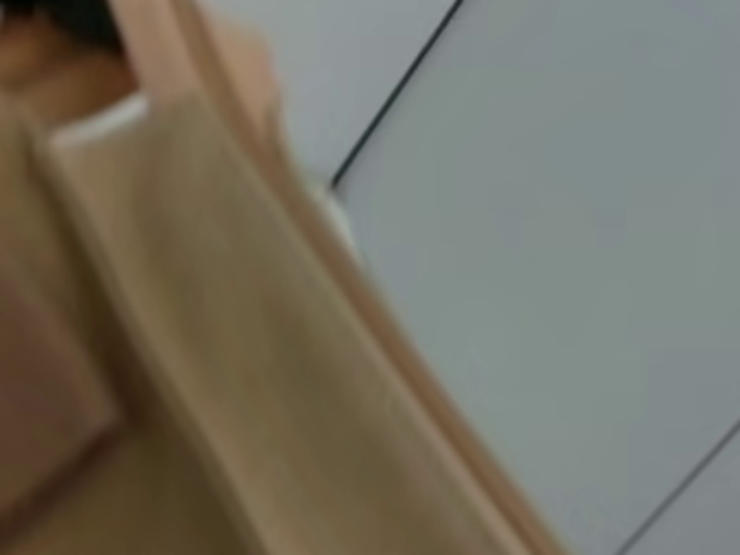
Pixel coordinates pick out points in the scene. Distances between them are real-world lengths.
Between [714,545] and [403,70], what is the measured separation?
432 mm

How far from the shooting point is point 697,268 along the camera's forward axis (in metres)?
0.59

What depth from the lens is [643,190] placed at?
0.64 metres

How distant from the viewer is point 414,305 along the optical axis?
30.69 inches

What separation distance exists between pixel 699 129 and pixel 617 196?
0.06m

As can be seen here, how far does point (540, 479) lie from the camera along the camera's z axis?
0.63 m

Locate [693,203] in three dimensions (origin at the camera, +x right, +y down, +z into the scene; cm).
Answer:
(15.2, -3.5, 61.0)

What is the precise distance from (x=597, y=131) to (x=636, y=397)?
16.0cm

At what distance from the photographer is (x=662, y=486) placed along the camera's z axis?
1.859 feet

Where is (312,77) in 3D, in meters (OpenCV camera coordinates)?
(-0.036, -0.129, 0.859)

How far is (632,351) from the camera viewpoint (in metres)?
0.61

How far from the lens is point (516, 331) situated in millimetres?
690

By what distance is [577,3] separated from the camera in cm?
74.3

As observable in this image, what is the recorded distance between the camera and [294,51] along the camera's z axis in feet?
2.78

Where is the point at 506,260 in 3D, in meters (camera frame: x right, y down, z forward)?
(0.074, -0.010, 0.719)

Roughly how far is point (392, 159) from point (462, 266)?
13.2 cm

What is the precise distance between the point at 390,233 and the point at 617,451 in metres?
0.28
